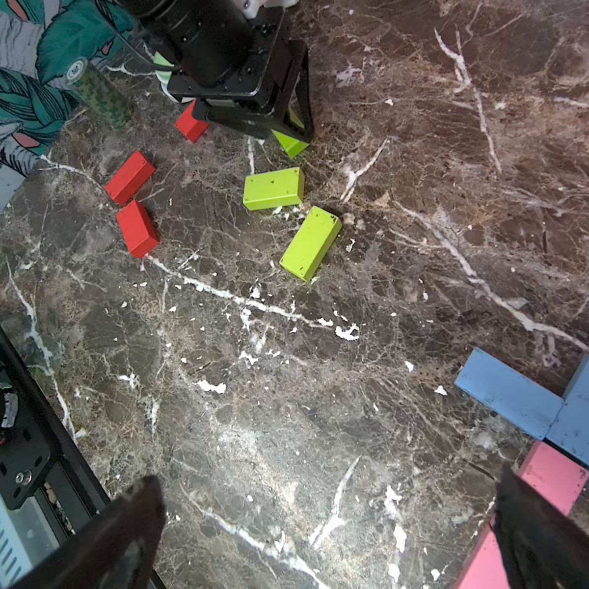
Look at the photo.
(1) Give me the side offset to the lime green block @ [319, 229], measured from the fingertips. I need it in inches.
Solution: 0.3 inches to the left.
(2) What is the current distance between the fingertips and the red block @ [129, 178]?
Options: 11.5 inches | 25.0 inches | 17.0 inches
Solution: 17.0 inches
(3) How far ahead of the fingertips is the lime green block @ [319, 229], measured along the gripper's pointing direction?
Options: 1.6 inches | 5.1 inches | 9.1 inches | 2.9 inches
Solution: 9.1 inches
(4) You're trying to reach the pink block @ [551, 473]. Move left or right?
Options: left | right
Solution: right
(5) how far ahead along the gripper direction is the pink block @ [551, 473]
Options: 1.1 inches | 3.0 inches | 1.8 inches
Solution: 3.0 inches
